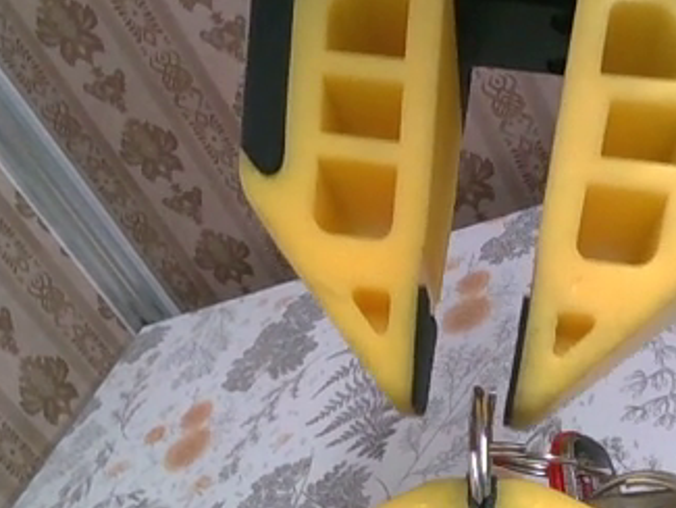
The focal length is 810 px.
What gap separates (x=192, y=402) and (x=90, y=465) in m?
0.094

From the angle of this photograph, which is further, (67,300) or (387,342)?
(67,300)

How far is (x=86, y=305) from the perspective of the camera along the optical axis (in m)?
0.904

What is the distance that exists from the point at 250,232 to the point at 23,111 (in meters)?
0.248

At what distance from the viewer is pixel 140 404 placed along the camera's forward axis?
2.486 ft

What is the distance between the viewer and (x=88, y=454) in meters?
0.729

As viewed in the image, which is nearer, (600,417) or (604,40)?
(604,40)

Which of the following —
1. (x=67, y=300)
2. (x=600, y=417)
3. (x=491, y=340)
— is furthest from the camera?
(x=67, y=300)

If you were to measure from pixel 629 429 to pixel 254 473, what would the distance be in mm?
268

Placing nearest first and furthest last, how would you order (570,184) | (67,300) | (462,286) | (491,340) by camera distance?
(570,184) → (491,340) → (462,286) → (67,300)

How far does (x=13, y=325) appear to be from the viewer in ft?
2.691

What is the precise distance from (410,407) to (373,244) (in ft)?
0.072

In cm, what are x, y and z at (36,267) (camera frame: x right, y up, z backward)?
(-29.6, -1.2, -86.2)

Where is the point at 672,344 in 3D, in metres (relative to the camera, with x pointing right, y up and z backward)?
(0.202, -0.055, -0.469)

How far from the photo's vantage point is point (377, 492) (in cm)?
50.1

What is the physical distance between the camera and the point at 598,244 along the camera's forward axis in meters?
0.109

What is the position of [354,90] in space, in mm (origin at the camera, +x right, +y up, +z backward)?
(2, 22, -110)

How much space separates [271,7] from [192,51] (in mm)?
684

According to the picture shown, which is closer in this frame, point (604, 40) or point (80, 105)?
point (604, 40)

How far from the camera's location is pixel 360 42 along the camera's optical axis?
0.115m

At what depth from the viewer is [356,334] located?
10.8cm

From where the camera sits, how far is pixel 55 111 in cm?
84.7

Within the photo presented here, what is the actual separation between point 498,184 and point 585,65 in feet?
2.187
